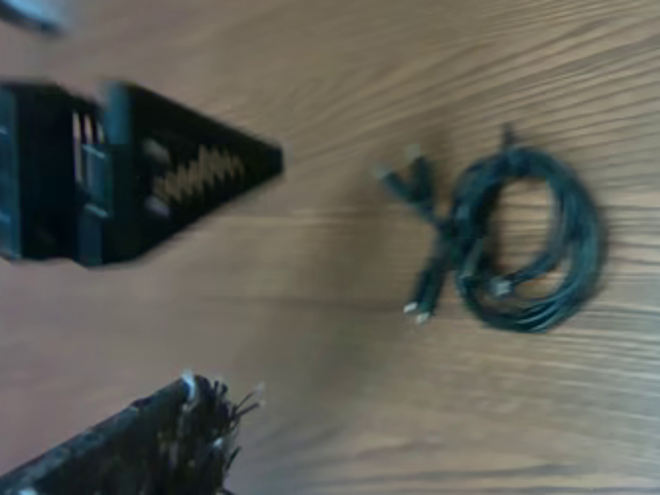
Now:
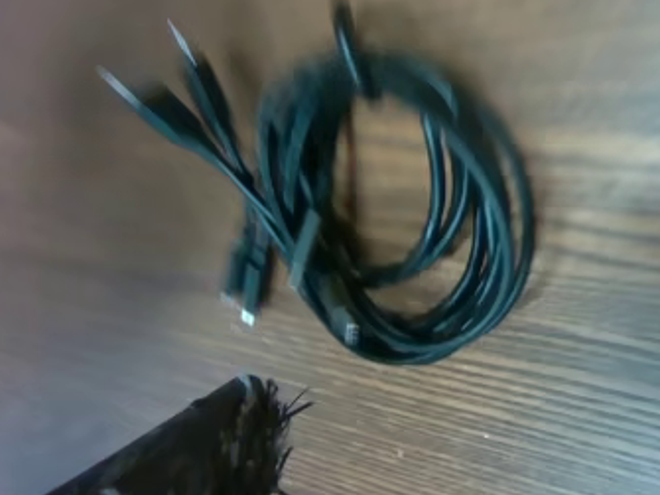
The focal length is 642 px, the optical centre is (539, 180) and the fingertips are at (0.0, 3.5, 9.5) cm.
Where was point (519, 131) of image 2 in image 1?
[598, 194]
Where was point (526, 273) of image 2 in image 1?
[599, 275]
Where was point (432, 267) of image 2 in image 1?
[541, 277]
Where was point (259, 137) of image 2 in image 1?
[449, 205]
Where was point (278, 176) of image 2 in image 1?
[459, 224]
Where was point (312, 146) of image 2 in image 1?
[479, 206]
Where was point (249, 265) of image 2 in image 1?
[428, 284]
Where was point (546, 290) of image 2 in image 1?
[611, 284]
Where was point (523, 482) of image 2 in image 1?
[593, 411]
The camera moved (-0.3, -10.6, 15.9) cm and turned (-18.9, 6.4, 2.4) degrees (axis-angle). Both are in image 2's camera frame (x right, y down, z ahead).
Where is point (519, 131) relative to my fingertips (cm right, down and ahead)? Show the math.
Same point in image 1: (598, 194)
Lens distortion: small
Corrected for the turn = (598, 194) rotated by (18.9, -6.4, -2.4) degrees = (523, -25)
Parallax in y = -25 − 131 = -156 px
Pixels from centre = -25 − 180 = -205 px
Depth = (focal length × move down − pixels from centre × move ahead) / parallax = (642 × (-10.6) − (-205) × 15.9) / (-156) = (-6805.2 − (-3259.5)) / (-156) = -3545.7 / (-156) = 22.7 cm
Right of the camera = (x − centre x) × depth / focal length = (519 − 539) × 22.7 / 642 = -0.7 cm
Down from the camera = (y − centre y) × depth / focal length = (131 − 180) × 22.7 / 642 = -1.7 cm
From the fingertips = (right, down, depth) − fingertips = (-0.7, -1.7, 22.7) − (0.0, 3.5, 9.5) = (-0.7, -5.2, 13.2) cm
Between the fingers? no
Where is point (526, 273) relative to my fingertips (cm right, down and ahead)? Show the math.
Same point in image 1: (599, 275)
Lens distortion: small
Corrected for the turn = (599, 275) rotated by (18.9, -6.4, -2.4) degrees = (526, 60)
Parallax in y = 60 − 273 = -213 px
Pixels from centre = 60 − 180 = -120 px
Depth = (focal length × move down − pixels from centre × move ahead) / parallax = (642 × (-10.6) − (-120) × 15.9) / (-213) = (-6805.2 − (-1908)) / (-213) = -4897.2 / (-213) = 23.0 cm
Right of the camera = (x − centre x) × depth / focal length = (526 − 539) × 23.0 / 642 = -0.5 cm
Down from the camera = (y − centre y) × depth / focal length = (273 − 180) × 23.0 / 642 = 3.3 cm
From the fingertips = (right, down, depth) − fingertips = (-0.5, 3.3, 23.0) − (0.0, 3.5, 9.5) = (-0.5, -0.2, 13.5) cm
Between the fingers? no
